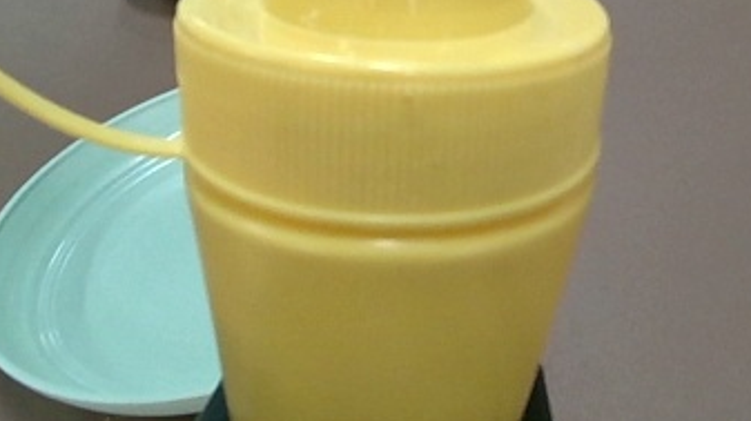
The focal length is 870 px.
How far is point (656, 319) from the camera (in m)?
0.283
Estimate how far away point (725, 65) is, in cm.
40.5
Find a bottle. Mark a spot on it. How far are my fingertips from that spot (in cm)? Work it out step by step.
Where the fingertips would meet: pixel (389, 414), depth ≈ 16.4 cm
Bottle: pixel (400, 232), depth ≈ 9.9 cm
Forward = object depth - fingertip depth = 9.9 - 16.4 = -6.5 cm
Right of the fingertips ≈ 0.5 cm
Down from the fingertips ≈ -4.5 cm
Distance = √(forward² + right² + down²) = √((-6.5)² + 0.5² + (-4.5)²) = 7.9 cm
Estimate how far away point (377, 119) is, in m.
0.094
